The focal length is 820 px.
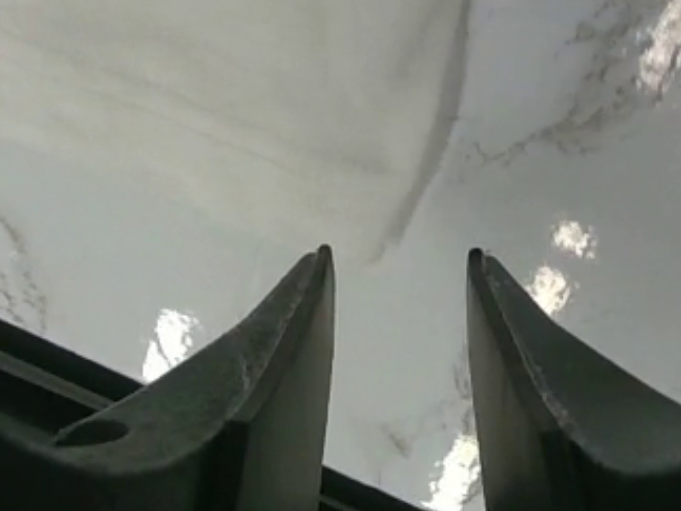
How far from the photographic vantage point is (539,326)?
106 mm

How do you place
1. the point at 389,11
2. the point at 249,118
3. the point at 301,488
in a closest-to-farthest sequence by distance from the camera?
the point at 301,488
the point at 389,11
the point at 249,118

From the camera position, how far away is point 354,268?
0.670ft

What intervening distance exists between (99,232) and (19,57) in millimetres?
48

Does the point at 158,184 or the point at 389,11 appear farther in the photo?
the point at 158,184

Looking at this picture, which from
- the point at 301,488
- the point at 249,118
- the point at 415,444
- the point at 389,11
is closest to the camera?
the point at 301,488

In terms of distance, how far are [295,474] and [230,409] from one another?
24 mm

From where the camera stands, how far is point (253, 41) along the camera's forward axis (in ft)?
0.609

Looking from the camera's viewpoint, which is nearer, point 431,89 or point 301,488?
point 301,488

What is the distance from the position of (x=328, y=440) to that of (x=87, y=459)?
0.166 m

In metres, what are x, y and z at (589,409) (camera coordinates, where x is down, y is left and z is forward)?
(0.015, -0.024, 0.080)

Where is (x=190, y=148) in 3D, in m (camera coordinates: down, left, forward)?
(-0.026, 0.036, 0.202)

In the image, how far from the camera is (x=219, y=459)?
0.226 ft

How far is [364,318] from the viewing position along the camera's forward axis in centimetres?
20.9

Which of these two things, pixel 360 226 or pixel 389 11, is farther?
pixel 360 226

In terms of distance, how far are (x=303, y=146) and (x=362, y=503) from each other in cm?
10.4

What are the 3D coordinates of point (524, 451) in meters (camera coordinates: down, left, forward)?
(0.019, -0.018, 0.081)

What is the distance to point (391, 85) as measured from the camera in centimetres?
18.1

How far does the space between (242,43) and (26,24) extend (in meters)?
0.055

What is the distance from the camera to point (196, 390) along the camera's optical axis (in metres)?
0.090

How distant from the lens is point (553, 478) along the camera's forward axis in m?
0.066

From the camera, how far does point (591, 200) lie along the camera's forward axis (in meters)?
0.181

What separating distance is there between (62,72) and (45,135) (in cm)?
1.8
